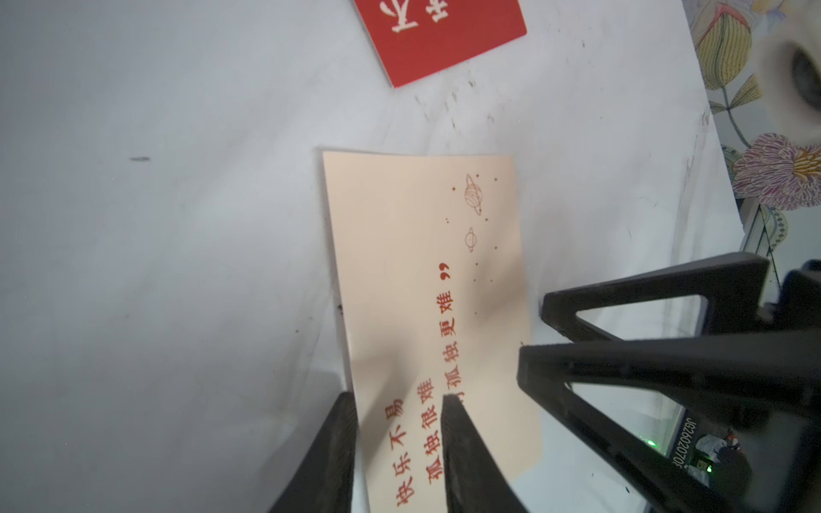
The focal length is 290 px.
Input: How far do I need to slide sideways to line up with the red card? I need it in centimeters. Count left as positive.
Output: -0.8
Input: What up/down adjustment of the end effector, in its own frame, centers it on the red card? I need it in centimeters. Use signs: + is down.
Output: -10.9
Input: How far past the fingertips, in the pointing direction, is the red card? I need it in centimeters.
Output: 8.0
